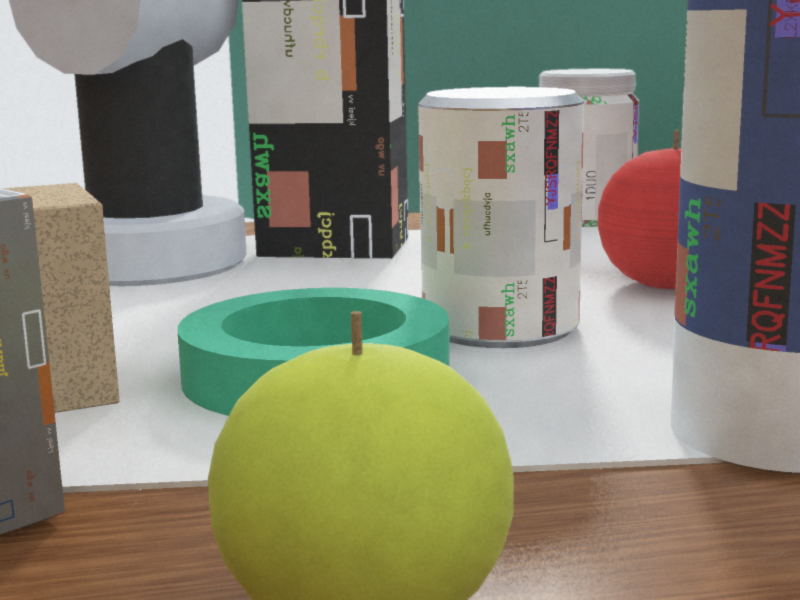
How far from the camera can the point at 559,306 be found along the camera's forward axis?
0.492 metres

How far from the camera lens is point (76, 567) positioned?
1.008 feet

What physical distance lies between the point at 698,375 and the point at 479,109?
0.157 m

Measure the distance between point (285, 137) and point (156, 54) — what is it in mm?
93

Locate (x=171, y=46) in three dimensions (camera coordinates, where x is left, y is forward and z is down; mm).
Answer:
(129, 625, -143)

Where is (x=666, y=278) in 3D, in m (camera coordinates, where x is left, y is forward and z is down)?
(-0.137, 0.568, -0.011)

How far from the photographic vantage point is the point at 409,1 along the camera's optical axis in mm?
5077

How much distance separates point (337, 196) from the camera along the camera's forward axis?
26.53 inches

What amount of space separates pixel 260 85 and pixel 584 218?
242 millimetres

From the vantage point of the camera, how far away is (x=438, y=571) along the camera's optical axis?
242 mm

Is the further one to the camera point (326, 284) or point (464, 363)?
point (326, 284)

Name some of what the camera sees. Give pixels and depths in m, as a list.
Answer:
- can (502, 212): 0.473 m

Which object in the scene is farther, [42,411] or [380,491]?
[42,411]

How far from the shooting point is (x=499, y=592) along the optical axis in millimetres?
289

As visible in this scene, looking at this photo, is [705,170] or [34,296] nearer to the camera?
[34,296]

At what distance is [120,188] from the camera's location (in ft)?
2.070

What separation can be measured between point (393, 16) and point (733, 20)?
35.7 cm

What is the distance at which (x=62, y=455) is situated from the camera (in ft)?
1.251
